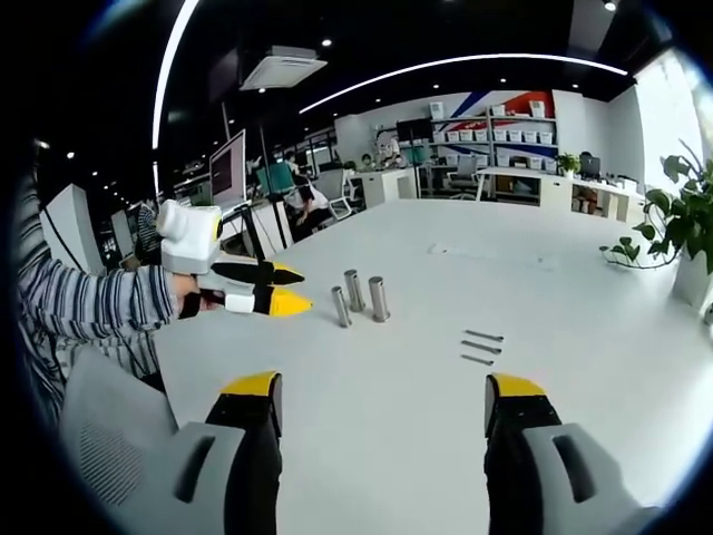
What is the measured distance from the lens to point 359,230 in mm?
772

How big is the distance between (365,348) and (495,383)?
0.653 feet

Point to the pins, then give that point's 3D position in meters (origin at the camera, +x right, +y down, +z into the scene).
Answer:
[353, 285], at (-0.025, 0.019, 0.349)

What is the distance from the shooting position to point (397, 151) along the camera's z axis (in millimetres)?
4307

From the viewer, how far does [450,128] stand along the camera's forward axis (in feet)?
15.09

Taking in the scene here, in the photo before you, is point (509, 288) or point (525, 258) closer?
point (509, 288)

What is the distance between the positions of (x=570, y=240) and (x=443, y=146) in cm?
533.2

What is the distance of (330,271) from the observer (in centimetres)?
51.5

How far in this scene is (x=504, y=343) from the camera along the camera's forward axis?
0.25 m

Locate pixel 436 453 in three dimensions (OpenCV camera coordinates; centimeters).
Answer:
(5.6, 15.6, 15.5)

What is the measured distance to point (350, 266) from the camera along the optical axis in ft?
1.70

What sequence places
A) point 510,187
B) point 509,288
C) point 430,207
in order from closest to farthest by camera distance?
point 509,288 → point 430,207 → point 510,187

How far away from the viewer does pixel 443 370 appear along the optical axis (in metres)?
0.24

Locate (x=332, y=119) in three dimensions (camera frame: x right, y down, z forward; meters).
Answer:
(-1.066, -4.247, 5.499)

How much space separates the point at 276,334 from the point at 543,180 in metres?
2.88

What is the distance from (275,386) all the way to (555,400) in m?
0.26

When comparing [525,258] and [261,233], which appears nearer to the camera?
[525,258]

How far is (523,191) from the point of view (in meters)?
3.83
